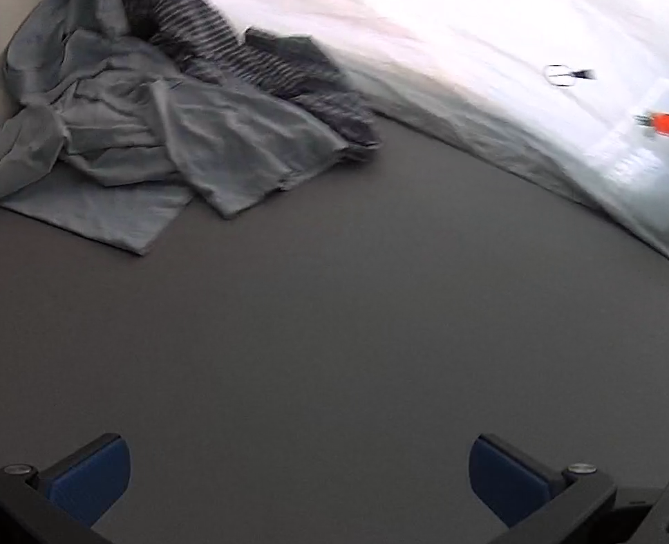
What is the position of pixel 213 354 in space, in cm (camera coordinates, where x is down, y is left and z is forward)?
(6.3, 9.3, 39.0)

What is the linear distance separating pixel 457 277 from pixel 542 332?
0.321ft

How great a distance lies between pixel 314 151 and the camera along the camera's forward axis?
55.9cm

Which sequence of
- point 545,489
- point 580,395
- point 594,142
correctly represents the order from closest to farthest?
point 545,489 < point 580,395 < point 594,142

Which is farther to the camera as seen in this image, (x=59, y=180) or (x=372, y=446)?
(x=59, y=180)

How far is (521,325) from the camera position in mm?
466

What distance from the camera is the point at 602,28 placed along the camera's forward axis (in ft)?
1.594

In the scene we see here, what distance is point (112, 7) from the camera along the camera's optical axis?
1.795 feet

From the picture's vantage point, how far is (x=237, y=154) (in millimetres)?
524

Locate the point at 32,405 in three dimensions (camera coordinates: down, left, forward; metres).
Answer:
(0.096, 0.224, 0.330)

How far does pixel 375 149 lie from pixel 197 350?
1.053 ft

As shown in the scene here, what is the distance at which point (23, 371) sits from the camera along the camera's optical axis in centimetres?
34.7

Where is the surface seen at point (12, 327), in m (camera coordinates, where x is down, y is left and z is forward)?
(0.042, 0.267, 0.371)

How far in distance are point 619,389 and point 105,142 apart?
56.5 cm

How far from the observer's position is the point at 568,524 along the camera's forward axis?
7.3 centimetres

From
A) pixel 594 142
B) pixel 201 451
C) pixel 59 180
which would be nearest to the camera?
pixel 201 451

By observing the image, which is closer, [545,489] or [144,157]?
[545,489]

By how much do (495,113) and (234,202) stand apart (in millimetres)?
365

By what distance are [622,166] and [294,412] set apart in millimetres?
524

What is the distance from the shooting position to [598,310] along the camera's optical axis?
1.644 feet

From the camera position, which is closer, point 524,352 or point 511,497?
point 511,497

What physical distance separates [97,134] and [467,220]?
405mm

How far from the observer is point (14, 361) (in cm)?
35.1
